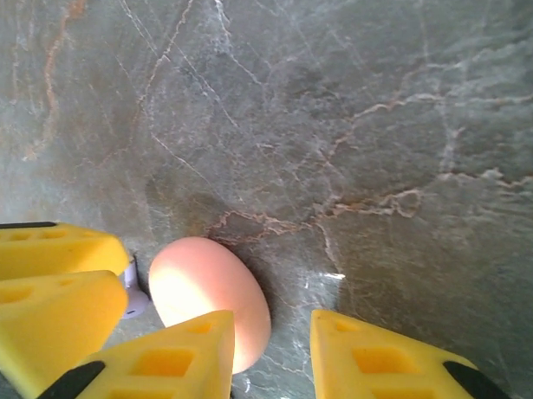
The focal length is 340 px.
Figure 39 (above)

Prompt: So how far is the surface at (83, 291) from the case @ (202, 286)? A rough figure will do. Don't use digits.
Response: four centimetres

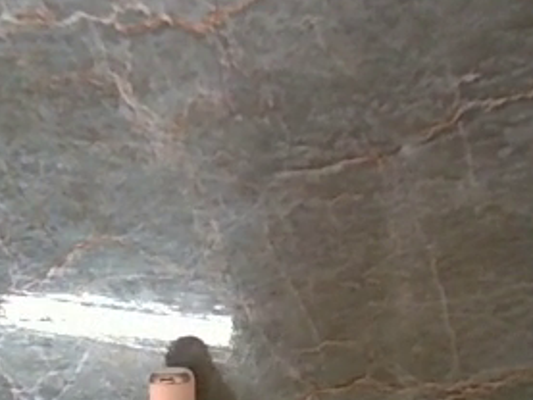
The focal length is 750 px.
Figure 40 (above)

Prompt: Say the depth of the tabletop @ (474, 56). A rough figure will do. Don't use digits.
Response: eight centimetres

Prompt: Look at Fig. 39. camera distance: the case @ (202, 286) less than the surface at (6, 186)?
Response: yes

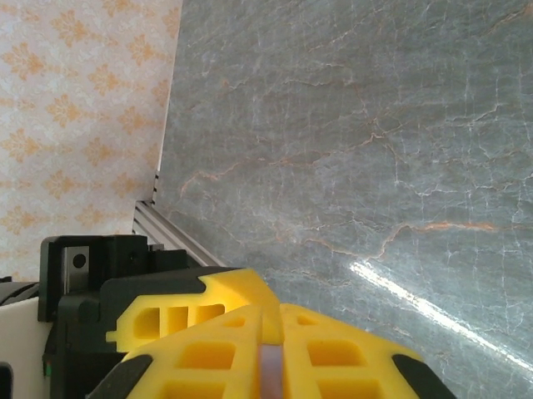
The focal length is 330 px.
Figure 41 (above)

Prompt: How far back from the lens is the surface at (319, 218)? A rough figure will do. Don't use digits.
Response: thirty-eight centimetres

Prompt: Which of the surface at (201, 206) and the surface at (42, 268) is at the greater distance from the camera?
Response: the surface at (201, 206)

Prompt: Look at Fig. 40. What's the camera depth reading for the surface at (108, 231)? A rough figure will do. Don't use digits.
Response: ten centimetres

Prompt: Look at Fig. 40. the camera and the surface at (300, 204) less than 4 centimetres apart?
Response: no

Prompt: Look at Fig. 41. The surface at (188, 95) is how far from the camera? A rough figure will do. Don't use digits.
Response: fifty-eight centimetres

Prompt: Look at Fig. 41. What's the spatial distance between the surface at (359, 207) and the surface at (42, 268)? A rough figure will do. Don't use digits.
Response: twenty-eight centimetres

